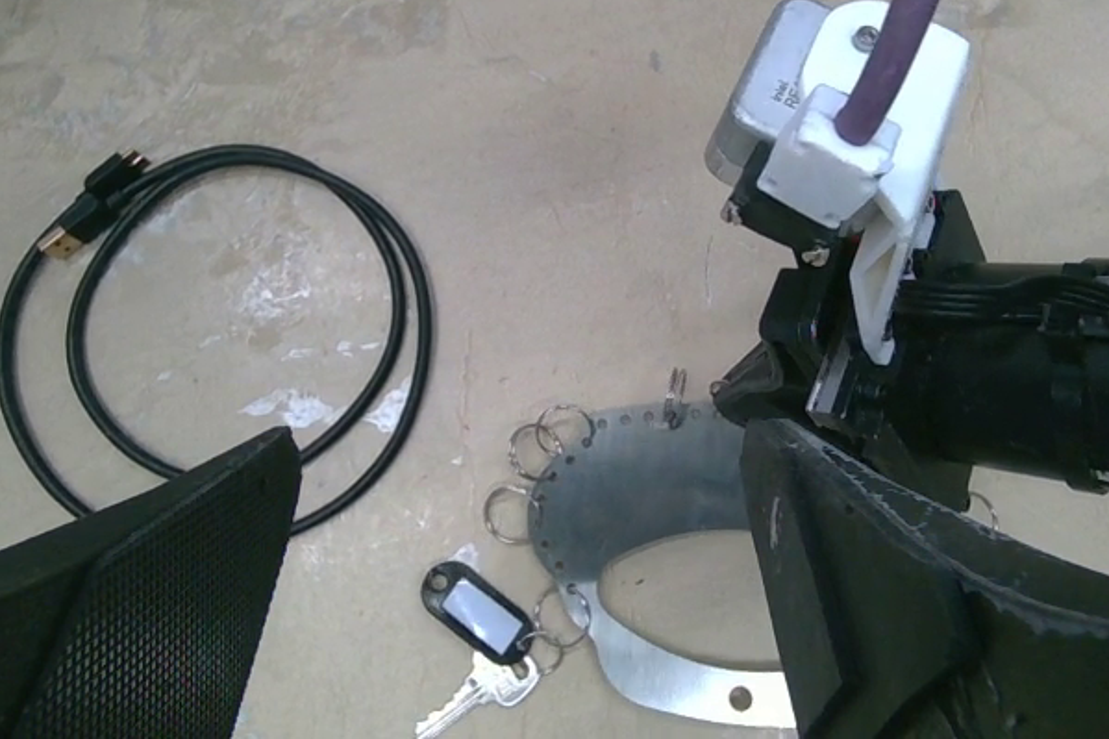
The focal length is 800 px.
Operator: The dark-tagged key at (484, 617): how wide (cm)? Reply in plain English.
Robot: The width across the dark-tagged key at (484, 617) works out to 2.2 cm.
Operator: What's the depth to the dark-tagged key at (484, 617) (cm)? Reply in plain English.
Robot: From the viewpoint of this photo, the dark-tagged key at (484, 617) is 30.4 cm away.
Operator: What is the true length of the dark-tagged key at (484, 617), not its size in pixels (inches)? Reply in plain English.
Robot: In real life, the dark-tagged key at (484, 617) is about 1.9 in long.
